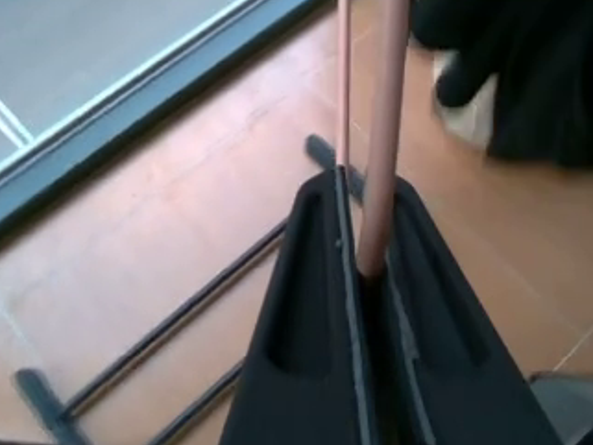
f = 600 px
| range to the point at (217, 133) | 1.390 meters |
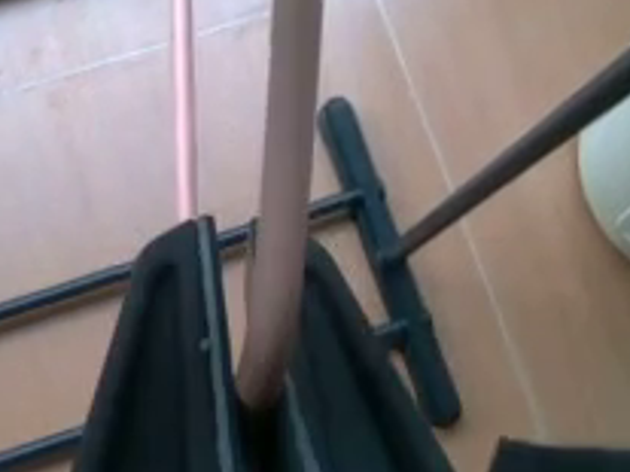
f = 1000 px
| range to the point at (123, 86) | 1.211 meters |
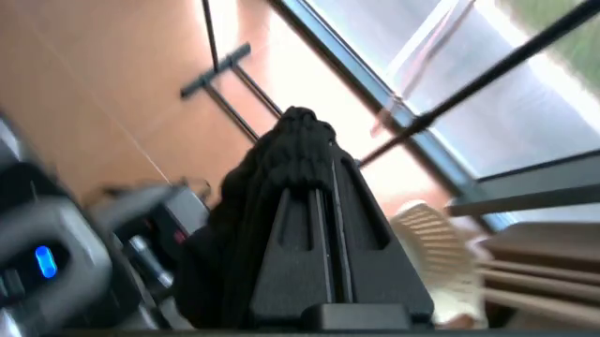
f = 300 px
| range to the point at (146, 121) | 1.307 meters |
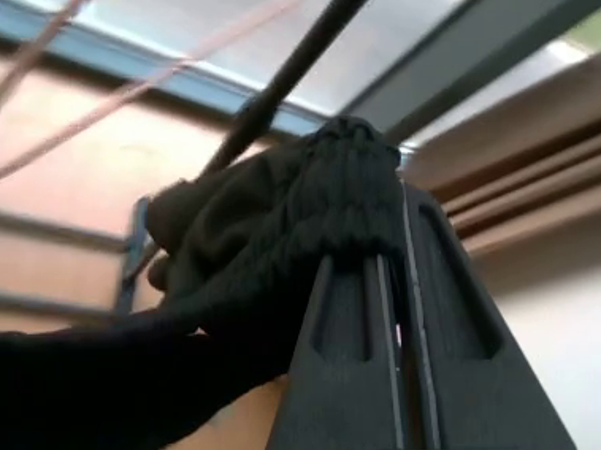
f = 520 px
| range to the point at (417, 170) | 1.404 meters |
